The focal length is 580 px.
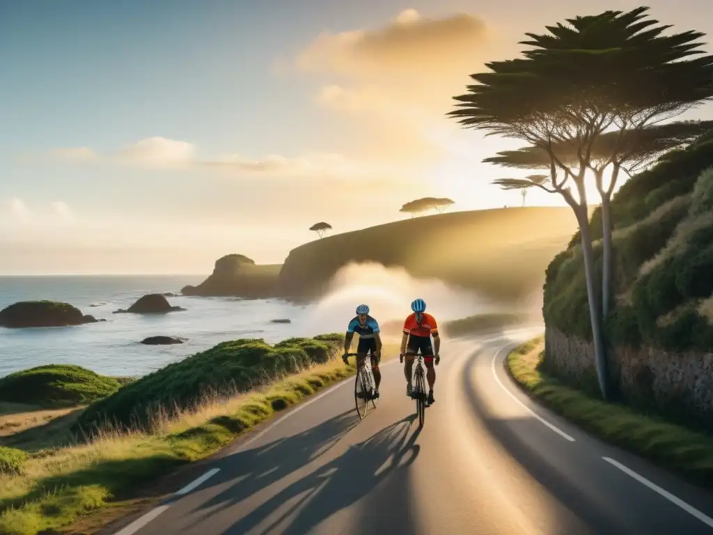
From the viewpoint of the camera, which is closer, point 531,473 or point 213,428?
point 531,473

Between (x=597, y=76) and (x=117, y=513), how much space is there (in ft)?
48.4

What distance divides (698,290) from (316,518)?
10.7 meters

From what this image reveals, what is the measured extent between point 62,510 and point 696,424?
11201 mm

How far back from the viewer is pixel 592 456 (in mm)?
9992

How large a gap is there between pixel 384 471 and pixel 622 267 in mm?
12084

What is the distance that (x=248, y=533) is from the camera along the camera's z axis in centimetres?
608

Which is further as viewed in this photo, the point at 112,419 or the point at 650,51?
the point at 112,419

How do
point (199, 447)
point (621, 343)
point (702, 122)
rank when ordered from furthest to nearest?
point (702, 122) > point (621, 343) > point (199, 447)

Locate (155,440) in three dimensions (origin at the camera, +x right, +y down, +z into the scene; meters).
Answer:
(-3.82, 3.29, 10.94)

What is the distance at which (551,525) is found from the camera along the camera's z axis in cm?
641

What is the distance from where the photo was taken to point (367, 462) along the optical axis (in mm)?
9086

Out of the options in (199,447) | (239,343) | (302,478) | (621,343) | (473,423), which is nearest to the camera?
(302,478)

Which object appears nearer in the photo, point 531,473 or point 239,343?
point 531,473

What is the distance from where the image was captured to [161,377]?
31.7 m

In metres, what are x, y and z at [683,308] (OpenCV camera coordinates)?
(7.24, 0.90, 12.75)

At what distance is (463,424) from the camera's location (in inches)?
501

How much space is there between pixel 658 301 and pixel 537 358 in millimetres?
16863

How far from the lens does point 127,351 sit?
71.0 meters

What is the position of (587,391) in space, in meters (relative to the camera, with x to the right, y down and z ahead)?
(7.08, 3.81, 17.66)

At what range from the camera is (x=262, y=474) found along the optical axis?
8516 mm

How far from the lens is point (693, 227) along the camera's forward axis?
14.6m

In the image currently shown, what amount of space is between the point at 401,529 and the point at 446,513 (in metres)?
0.83
